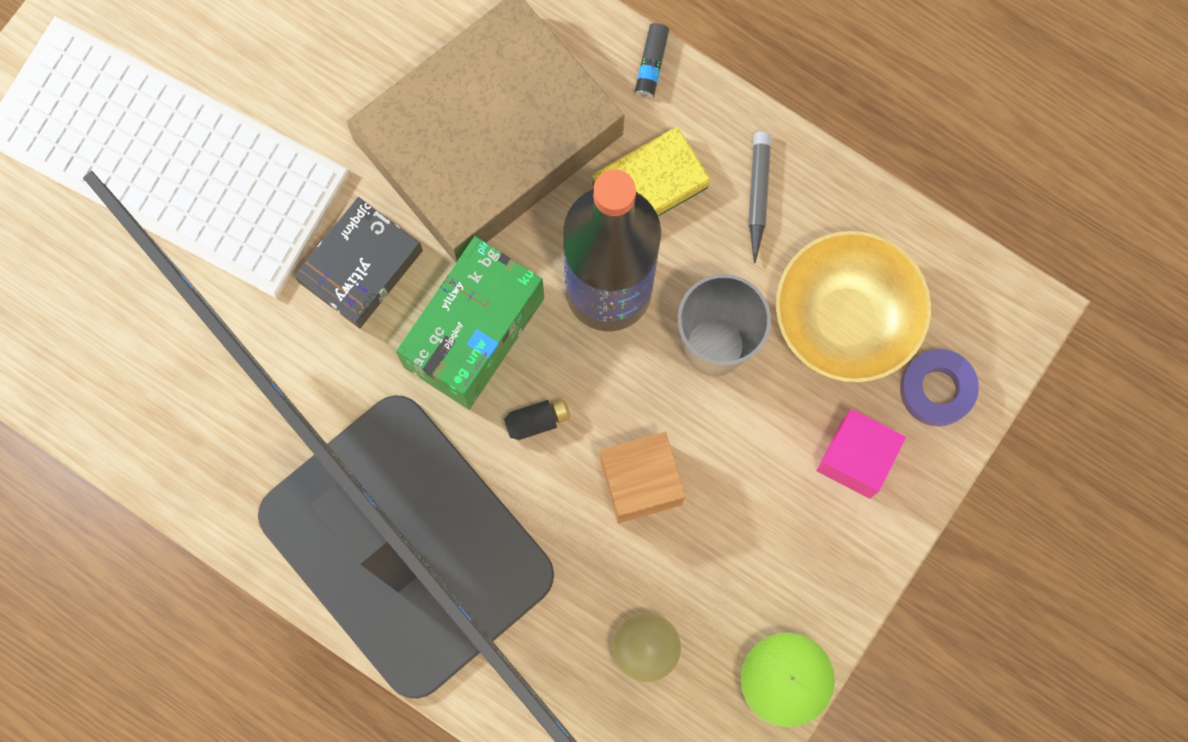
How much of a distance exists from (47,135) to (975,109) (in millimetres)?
1335

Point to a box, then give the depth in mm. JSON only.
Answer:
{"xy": [486, 126], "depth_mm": 1570}

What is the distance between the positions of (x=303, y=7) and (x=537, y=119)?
25.2 cm

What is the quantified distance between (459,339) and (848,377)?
0.330m

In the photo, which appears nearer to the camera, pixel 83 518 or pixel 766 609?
pixel 766 609

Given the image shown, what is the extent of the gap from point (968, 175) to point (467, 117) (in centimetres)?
108.3

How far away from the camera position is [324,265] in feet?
5.161

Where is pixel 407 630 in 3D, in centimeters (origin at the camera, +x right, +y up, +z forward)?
(-15.6, -21.7, 153.2)

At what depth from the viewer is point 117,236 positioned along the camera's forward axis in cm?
160.6

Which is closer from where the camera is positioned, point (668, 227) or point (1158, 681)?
point (668, 227)

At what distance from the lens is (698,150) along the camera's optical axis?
1625 mm

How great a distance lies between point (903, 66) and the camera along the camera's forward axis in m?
2.493

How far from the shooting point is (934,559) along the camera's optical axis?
2.364 m

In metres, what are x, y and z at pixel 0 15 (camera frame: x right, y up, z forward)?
(-0.809, 0.485, 2.498)

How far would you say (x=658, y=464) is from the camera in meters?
1.513

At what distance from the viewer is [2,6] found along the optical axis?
250.1 centimetres

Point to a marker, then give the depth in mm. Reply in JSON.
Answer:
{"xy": [759, 189], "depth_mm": 1602}

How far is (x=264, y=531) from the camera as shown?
154.8 cm
